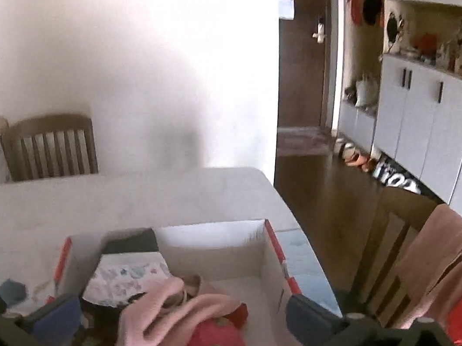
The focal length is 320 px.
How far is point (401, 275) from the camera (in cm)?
62.3
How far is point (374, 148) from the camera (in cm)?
240.6
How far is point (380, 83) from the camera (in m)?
2.102
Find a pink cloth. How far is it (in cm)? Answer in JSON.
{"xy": [153, 331], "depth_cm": 27.4}
